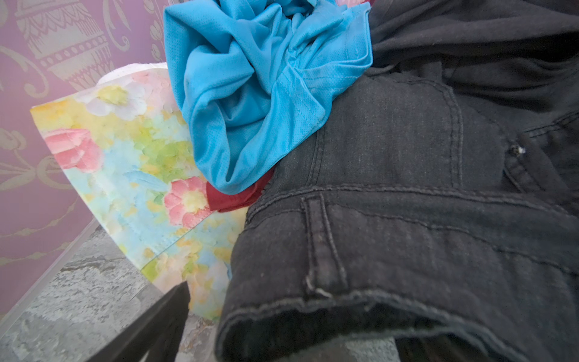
(1) Check which of the spot at pixel <204, 238> and the spot at pixel <207, 310> is farther from the camera. Tell me briefly.
Solution: The spot at pixel <204, 238> sits farther back.
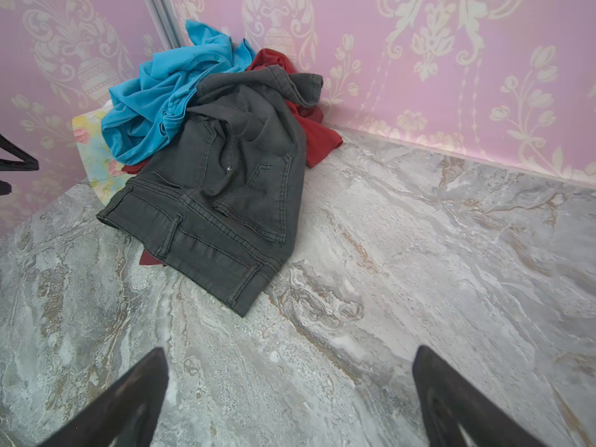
(2) Check which of the spot at pixel <192, 225> and the spot at pixel <410, 141> is farther from the camera. Tell me briefly.
Solution: The spot at pixel <410, 141> sits farther back.
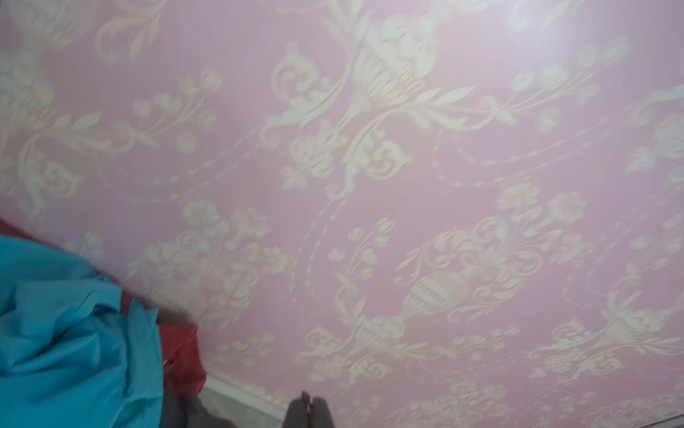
(3) Check which of the spot at pixel <48, 258> and the spot at pixel <462, 60> is farther from the camera. Tell me briefly.
Solution: The spot at pixel <48, 258> sits farther back.
